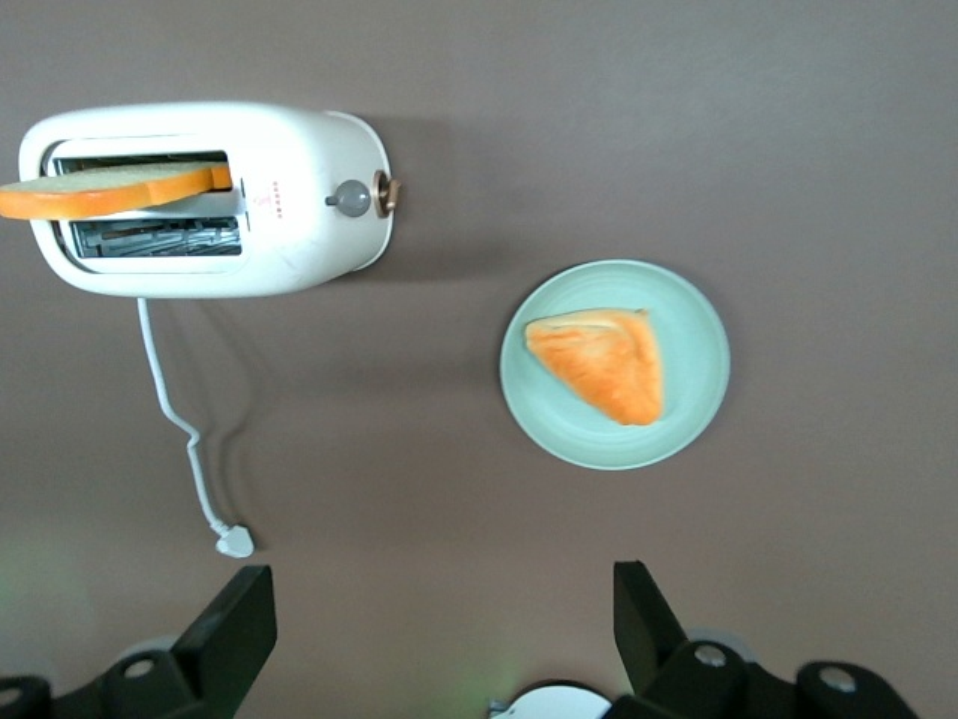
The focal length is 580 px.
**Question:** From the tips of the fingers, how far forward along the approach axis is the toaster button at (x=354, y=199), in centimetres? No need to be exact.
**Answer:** 25 centimetres.

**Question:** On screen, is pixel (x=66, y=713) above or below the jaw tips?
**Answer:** Below.

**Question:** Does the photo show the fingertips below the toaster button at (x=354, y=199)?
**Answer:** Yes.

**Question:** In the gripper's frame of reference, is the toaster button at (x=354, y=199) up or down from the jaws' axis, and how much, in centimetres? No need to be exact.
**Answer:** Up 13 centimetres.

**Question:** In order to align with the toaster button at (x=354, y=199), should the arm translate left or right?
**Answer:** Left.

